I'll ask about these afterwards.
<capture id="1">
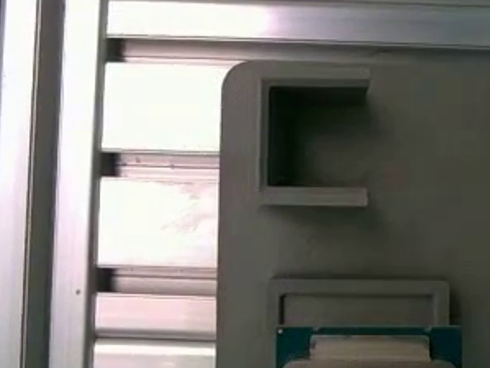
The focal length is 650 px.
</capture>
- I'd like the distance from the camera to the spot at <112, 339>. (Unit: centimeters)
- ~23.3cm
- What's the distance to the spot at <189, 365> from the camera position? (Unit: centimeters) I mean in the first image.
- ~22.9cm
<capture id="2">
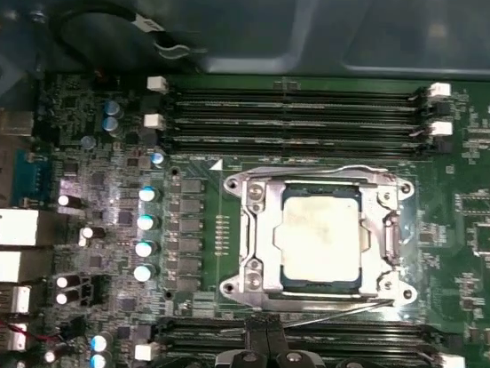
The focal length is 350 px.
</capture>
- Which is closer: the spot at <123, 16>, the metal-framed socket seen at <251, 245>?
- the spot at <123, 16>
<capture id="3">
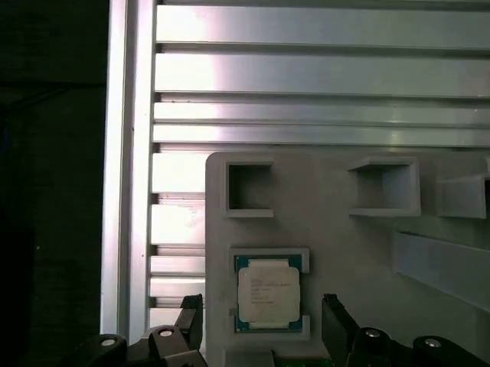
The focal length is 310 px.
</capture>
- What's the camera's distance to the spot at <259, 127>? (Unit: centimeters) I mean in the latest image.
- ~23.9cm
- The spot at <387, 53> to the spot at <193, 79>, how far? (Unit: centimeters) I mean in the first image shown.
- ~6.8cm
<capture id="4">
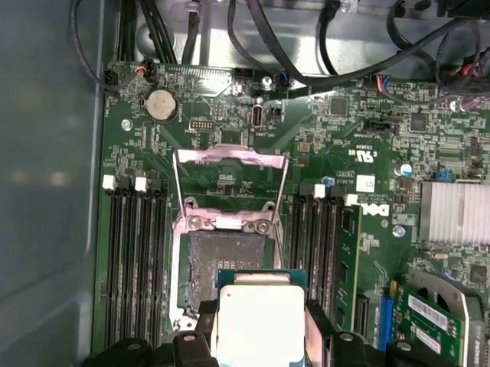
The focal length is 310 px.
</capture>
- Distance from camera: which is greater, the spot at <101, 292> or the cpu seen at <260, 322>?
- the spot at <101, 292>
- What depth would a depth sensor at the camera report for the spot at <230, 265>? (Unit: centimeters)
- ~20.6cm
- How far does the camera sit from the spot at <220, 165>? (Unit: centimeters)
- ~21.0cm
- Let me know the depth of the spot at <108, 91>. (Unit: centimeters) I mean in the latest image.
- ~19.8cm
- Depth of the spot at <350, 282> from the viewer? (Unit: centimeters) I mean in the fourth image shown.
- ~18.6cm
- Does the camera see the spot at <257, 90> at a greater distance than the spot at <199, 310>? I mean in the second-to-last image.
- yep
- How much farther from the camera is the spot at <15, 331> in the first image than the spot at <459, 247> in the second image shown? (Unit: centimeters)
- 4.8cm
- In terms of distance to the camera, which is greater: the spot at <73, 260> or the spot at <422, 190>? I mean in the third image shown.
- the spot at <73, 260>
